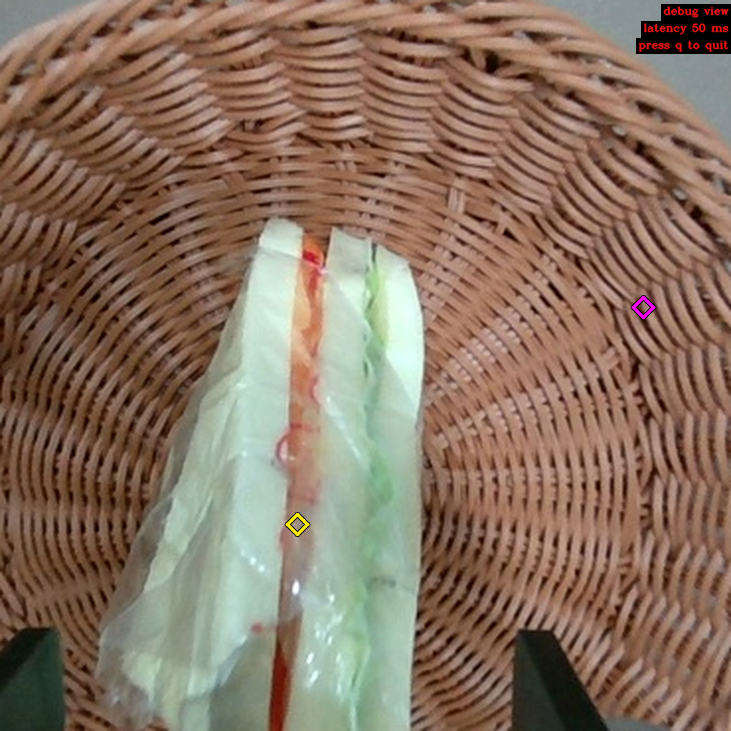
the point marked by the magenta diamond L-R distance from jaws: right by 101 millimetres
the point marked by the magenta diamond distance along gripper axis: 81 millimetres
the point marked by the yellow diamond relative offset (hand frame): right by 1 millimetre / up by 25 millimetres / forward by 3 millimetres
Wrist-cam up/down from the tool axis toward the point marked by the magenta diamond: up
